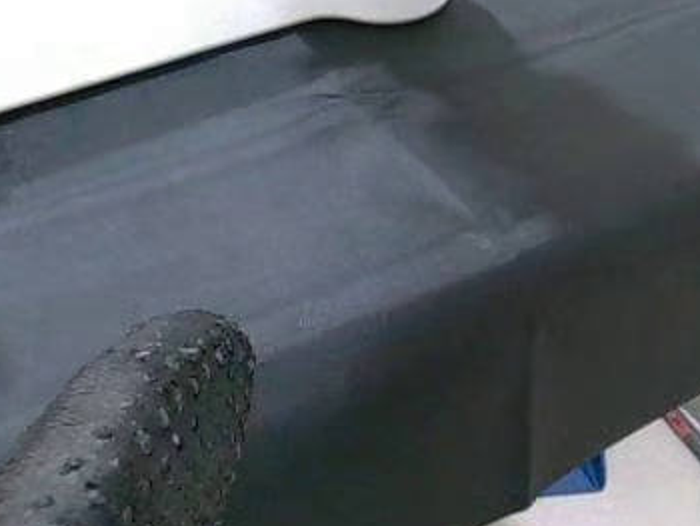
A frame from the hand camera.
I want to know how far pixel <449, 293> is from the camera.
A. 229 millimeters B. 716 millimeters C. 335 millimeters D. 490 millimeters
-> A.
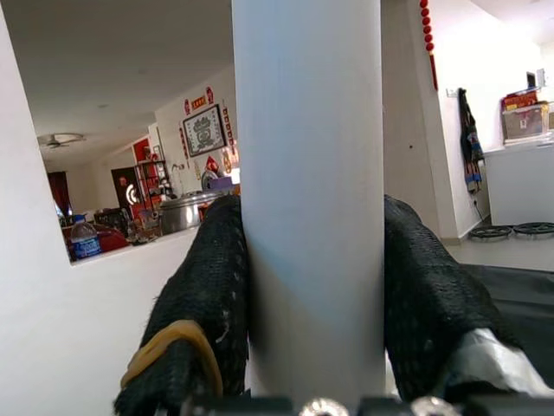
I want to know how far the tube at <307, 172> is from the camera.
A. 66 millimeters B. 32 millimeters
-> A.
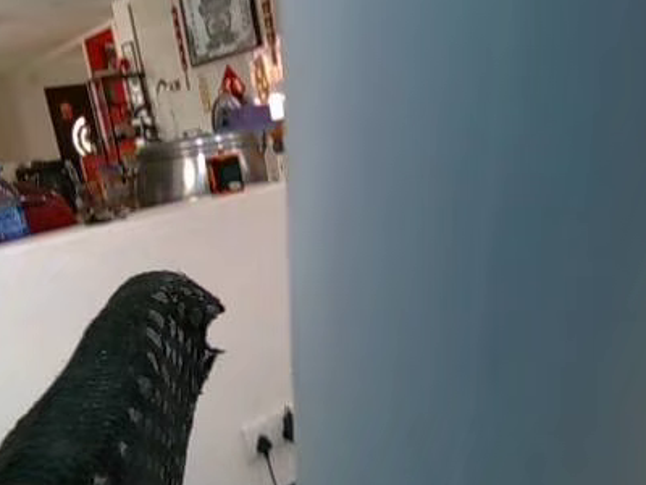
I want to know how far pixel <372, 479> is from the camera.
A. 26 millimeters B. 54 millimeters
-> B.
